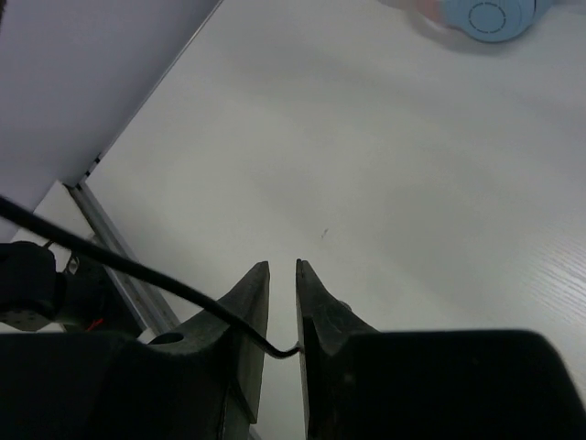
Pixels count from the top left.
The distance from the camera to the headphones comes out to 32.1 cm.
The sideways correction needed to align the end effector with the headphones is 18.2 cm right.
